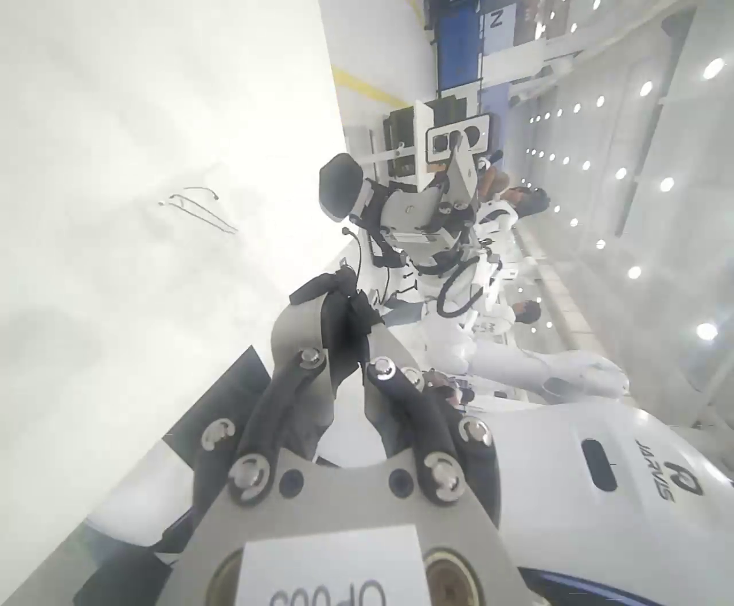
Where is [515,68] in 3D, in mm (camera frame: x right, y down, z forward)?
(3039, -4357, 4798)

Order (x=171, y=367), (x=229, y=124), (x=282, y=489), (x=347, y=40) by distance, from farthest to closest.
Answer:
(x=347, y=40), (x=229, y=124), (x=171, y=367), (x=282, y=489)

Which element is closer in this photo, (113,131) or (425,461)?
(425,461)

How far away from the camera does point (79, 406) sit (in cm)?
22.4

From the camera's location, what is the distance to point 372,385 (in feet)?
0.28

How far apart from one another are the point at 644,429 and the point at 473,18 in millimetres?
6288

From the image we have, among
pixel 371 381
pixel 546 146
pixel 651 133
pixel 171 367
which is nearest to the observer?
pixel 371 381

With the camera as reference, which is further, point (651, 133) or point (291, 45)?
point (651, 133)

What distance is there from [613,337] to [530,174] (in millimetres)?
3740

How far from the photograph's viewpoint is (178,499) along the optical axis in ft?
2.01

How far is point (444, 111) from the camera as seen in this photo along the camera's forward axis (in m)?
2.50

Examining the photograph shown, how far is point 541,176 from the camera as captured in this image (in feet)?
18.64

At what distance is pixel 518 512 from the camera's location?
0.35 m

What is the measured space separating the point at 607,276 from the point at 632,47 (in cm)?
365.5

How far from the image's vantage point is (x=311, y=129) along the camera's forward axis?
53.5 centimetres

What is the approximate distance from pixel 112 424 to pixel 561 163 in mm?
7681

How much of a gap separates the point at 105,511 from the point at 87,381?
1.684ft

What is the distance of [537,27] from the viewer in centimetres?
448.7

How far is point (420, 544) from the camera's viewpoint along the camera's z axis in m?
0.05

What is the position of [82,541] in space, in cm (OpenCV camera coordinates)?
(-63.4, 56.1, 59.8)

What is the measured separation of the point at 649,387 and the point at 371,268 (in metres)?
4.56

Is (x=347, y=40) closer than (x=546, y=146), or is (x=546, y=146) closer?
(x=347, y=40)

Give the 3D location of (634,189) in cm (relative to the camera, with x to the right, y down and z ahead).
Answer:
(450.2, -178.3, 409.3)
